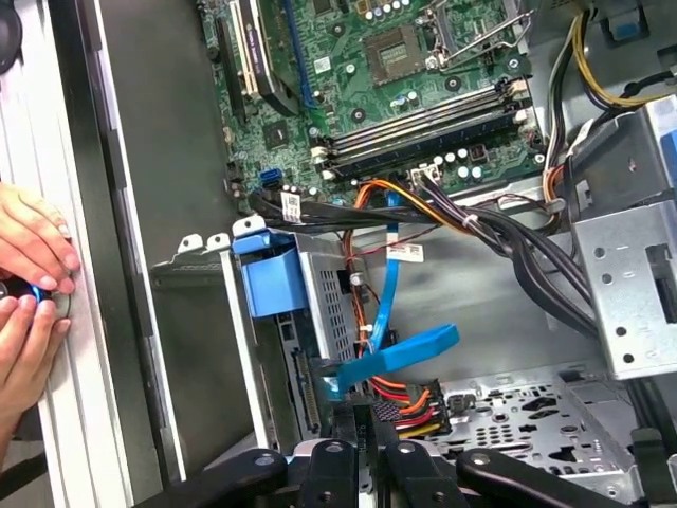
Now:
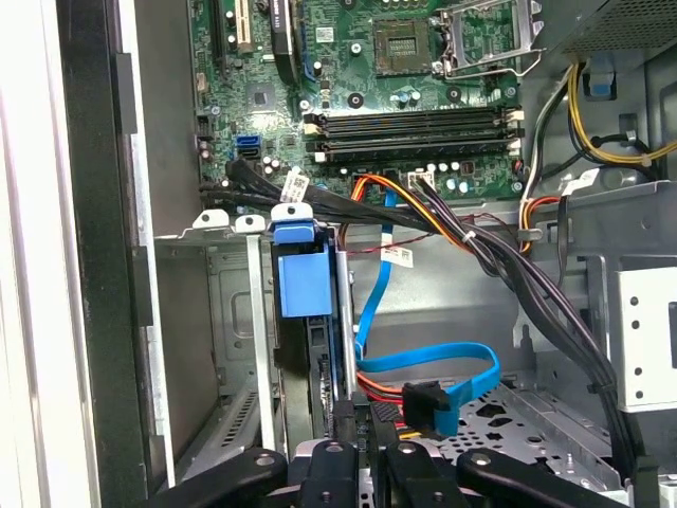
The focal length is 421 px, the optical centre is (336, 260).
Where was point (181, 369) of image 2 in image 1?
[220, 379]
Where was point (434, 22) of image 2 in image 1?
[420, 22]
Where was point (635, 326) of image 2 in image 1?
[606, 280]
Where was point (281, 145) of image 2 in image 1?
[299, 172]
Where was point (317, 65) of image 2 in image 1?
[316, 93]
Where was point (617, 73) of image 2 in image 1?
[643, 7]
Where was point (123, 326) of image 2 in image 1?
[129, 337]
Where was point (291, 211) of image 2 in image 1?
[248, 224]
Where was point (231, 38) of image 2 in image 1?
[243, 92]
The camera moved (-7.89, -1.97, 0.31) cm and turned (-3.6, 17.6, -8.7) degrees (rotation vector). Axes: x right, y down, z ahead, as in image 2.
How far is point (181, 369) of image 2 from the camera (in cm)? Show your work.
In image 1: (220, 379)
Lens distortion: small
Corrected for the turn = (220, 379) rotated by (3.6, -17.6, 8.7) degrees = (48, 335)
Parallax in x = 48 - 181 = -133 px
Pixels from centre = 48 - 336 = -288 px
Depth = (focal length · move right - pixels from centre · move ahead) / parallax = (421 · (-7.89) - (-288) · 0.31) / (-133) = (-3321.69 - (-89.28)) / (-133) = -3232.41 / (-133) = 24.3 cm
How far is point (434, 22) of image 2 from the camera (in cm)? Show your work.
In image 1: (420, 22)
Lens distortion: small
Corrected for the turn = (420, 22) rotated by (3.6, -17.6, 8.7) degrees = (328, -1)
Parallax in x = 328 - 434 = -106 px
Pixels from centre = 328 - 336 = -8 px
Depth = (focal length · move right - pixels from centre · move ahead) / parallax = (421 · (-7.89) - (-8) · 0.31) / (-106) = (-3321.69 - (-2.48)) / (-106) = -3319.21 / (-106) = 31.3 cm
